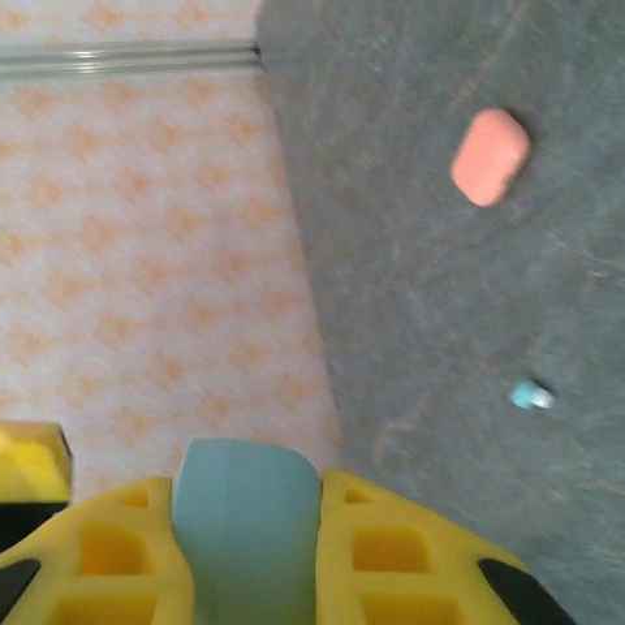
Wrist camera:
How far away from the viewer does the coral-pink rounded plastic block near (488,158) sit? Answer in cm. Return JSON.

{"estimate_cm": 33.2}

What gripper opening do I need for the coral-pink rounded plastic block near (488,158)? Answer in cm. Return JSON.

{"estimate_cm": 4.4}

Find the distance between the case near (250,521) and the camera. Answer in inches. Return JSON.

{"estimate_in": 3.1}

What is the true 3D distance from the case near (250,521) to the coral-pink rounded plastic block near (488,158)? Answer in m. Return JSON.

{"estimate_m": 0.325}

